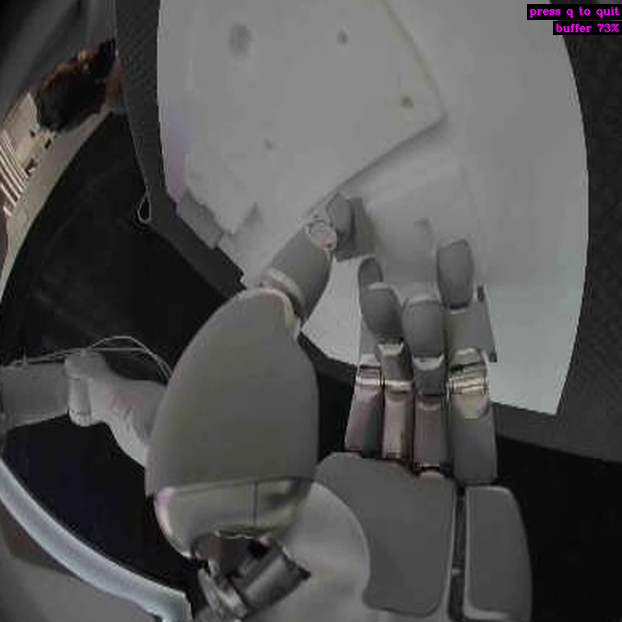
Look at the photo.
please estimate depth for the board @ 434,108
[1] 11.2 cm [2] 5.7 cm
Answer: 2
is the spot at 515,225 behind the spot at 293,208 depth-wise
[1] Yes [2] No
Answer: 2
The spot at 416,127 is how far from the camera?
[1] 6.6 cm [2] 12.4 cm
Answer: 1
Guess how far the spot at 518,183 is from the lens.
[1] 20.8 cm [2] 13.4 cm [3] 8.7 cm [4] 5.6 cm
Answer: 4
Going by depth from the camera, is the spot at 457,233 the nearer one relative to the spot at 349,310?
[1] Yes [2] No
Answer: 1
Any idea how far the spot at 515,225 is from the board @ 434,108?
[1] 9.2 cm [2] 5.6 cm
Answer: 2
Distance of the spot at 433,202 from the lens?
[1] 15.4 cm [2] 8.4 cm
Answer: 2
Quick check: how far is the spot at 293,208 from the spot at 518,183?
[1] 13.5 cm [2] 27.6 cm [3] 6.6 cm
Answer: 1
